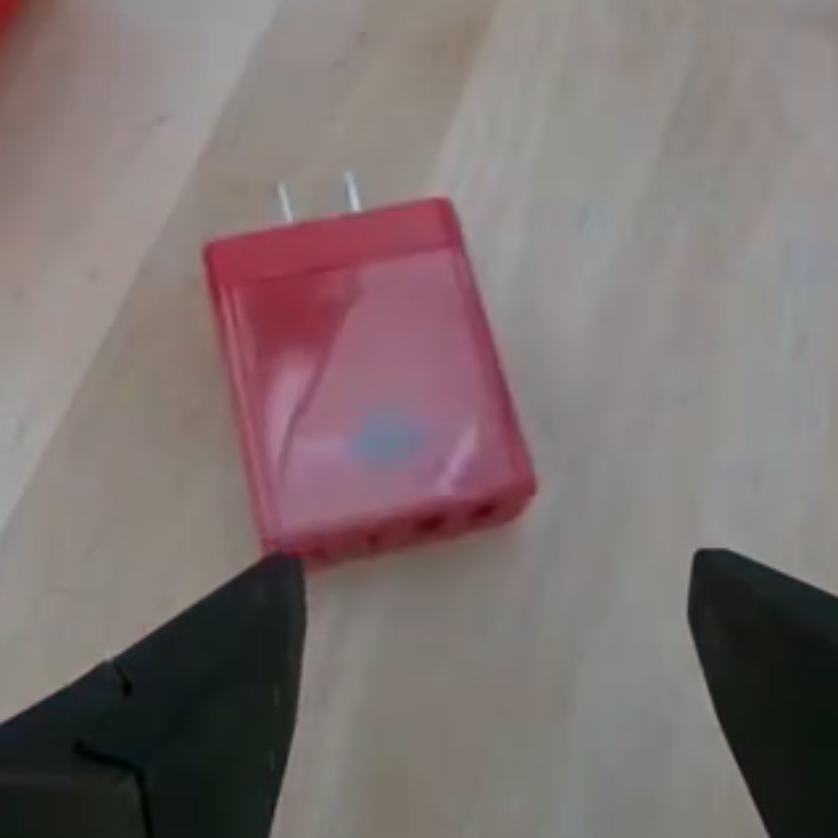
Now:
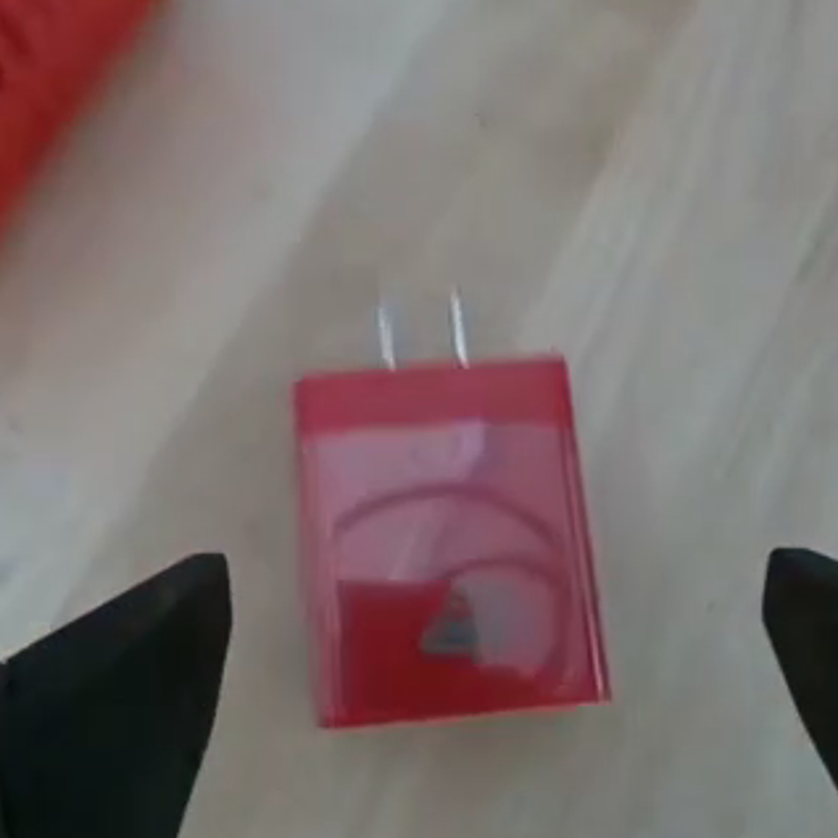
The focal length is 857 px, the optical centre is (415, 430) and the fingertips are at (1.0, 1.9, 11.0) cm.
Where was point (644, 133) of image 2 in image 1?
[510, 24]
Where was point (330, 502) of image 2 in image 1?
[250, 340]
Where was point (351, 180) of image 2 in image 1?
[241, 96]
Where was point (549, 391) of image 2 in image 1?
[438, 223]
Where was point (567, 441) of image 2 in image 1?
[462, 264]
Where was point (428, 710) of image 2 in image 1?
[364, 511]
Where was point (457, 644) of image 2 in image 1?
[383, 452]
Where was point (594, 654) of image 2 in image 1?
[513, 447]
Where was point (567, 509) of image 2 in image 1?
[469, 322]
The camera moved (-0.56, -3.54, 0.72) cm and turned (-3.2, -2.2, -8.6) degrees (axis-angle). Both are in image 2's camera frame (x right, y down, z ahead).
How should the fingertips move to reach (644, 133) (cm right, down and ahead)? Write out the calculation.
Same point in image 1: (510, 24)
Lens distortion: small
Corrected for the turn = (510, 24) rotated by (3.2, 2.2, 8.6) degrees = (612, -17)
Disparity in y = -17 - 133 = -150 px
Pixels from centre = -17 - 430 = -447 px
Depth = (focal length * move down - pixels from centre * move ahead) / disparity = (857 * (-3.54) - (-447) * 0.72) / (-150) = (-3033.78 - (-321.84)) / (-150) = -2711.94 / (-150) = 18.1 cm
Right of the camera = (x - centre x) * depth / focal length = (644 - 415) * 18.1 / 857 = 4.8 cm
Down from the camera = (y - centre y) * depth / focal length = (133 - 430) * 18.1 / 857 = -6.3 cm
From the fingertips = (right, down, depth) - fingertips = (4.8, -6.3, 18.1) - (1.0, 1.9, 11.0) = (3.8, -8.2, 7.1) cm
Between the fingers? no
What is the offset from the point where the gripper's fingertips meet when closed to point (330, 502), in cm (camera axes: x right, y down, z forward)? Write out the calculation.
Same point in image 1: (250, 340)
Lens distortion: small
Corrected for the turn = (250, 340) rotated by (3.2, 2.2, 8.6) degrees = (301, 271)
Disparity in y = 271 - 502 = -231 px
Pixels from centre = 271 - 430 = -159 px
Depth = (focal length * move down - pixels from centre * move ahead) / disparity = (857 * (-3.54) - (-159) * 0.72) / (-231) = (-3033.78 - (-114.48)) / (-231) = -2919.3 / (-231) = 12.6 cm
Right of the camera = (x - centre x) * depth / focal length = (330 - 415) * 12.6 / 857 = -1.2 cm
Down from the camera = (y - centre y) * depth / focal length = (502 - 430) * 12.6 / 857 = 1.1 cm
From the fingertips = (right, down, depth) - fingertips = (-1.2, 1.1, 12.6) - (1.0, 1.9, 11.0) = (-2.2, -0.8, 1.6) cm
Between the fingers? no
